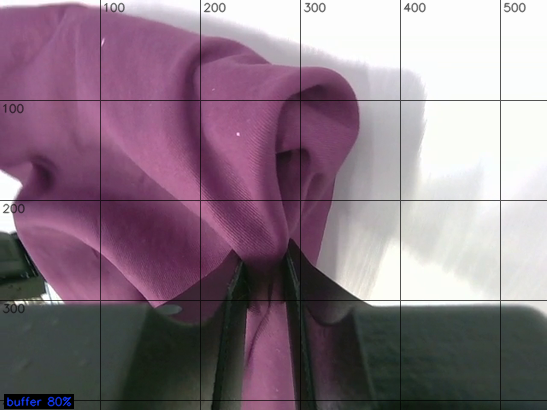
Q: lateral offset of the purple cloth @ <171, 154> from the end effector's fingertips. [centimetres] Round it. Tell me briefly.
4 centimetres left, more or less.
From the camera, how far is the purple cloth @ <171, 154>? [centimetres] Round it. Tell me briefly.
14 centimetres from the camera.
